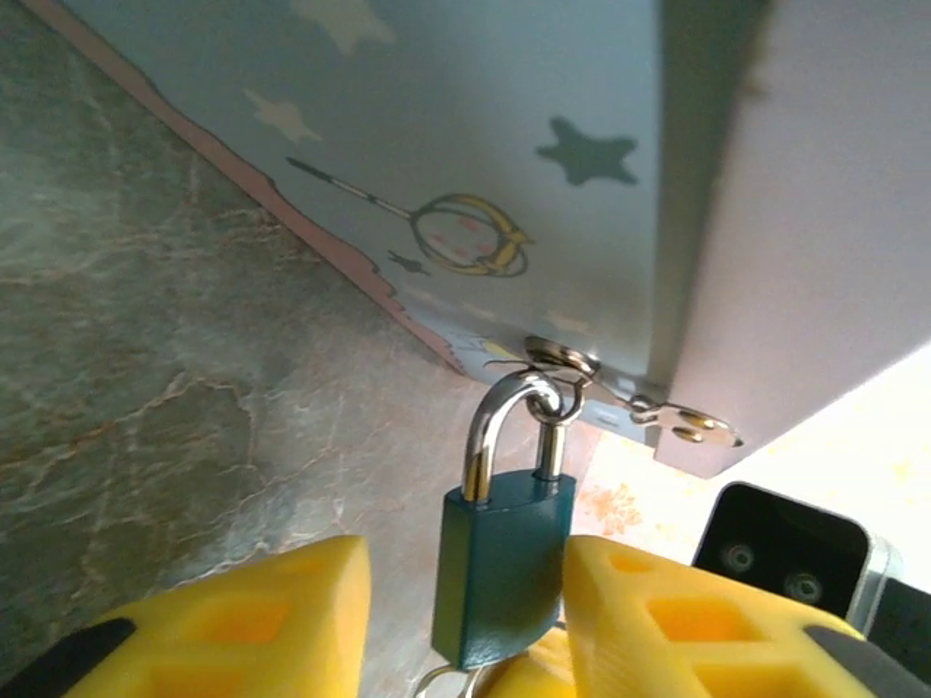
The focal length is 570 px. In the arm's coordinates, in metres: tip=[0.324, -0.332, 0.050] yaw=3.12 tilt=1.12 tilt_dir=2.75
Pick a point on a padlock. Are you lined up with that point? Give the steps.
Padlock: at (505, 519)
Spot straight below the gripper: (465, 562)
Gap right in the picture ≈ 0.003 m
Gap up in the picture ≈ 0.012 m
Picture right, in the arm's axes = (cos(yaw), sin(yaw)) = (cos(3.12), sin(3.12)) = (-1.000, 0.022)
Picture up, in the arm's axes = (-sin(yaw), cos(yaw)) = (-0.022, -1.000)
Move = gap right × picture right + gap up × picture up = 0.003 × (-1.000, 0.022) + 0.012 × (-0.022, -1.000) = (-0.003, -0.012) m
Target = tip + move = (0.324, -0.332) + (-0.003, -0.012) = (0.321, -0.344) m
Length of the move = √((-0.003)² + (-0.012)²) = 0.012 m
Lined up (within 0.02 m)? 0.012 < 0.02, so yes
